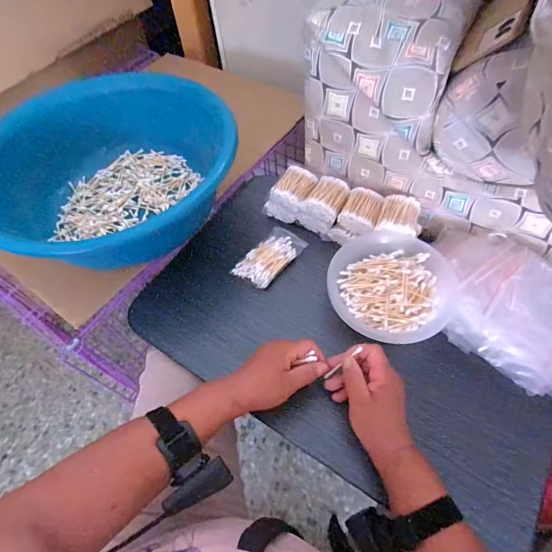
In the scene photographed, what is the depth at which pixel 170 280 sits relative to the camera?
604 mm

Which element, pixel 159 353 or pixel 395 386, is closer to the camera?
pixel 395 386

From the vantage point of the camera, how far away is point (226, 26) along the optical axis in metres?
0.824

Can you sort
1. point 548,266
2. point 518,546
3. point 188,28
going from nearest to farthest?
point 518,546 → point 548,266 → point 188,28

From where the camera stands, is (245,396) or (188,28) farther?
(188,28)

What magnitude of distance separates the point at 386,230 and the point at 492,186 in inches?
5.96

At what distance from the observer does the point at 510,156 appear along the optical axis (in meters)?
0.445

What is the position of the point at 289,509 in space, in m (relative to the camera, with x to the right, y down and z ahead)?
(0.033, 0.553, 0.856)

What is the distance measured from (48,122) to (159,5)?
599 millimetres

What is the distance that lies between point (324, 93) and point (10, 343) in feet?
3.844

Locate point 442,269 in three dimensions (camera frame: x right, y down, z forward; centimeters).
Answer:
(23.5, -1.0, 51.0)

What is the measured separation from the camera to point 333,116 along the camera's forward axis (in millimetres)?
525

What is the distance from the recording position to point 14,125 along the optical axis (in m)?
0.586

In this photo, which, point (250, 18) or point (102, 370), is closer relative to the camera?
point (250, 18)

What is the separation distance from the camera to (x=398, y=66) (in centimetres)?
42.5

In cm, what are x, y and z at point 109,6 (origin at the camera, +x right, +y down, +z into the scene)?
(-42.2, -68.5, 91.5)

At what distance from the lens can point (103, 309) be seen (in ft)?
1.850

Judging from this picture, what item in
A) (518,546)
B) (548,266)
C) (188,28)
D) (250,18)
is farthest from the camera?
(188,28)

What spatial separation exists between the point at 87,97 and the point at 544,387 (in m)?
0.837

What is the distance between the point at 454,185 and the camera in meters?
0.525

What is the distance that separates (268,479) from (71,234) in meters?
0.714

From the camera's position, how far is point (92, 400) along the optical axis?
1019mm

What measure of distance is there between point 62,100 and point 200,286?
0.395m
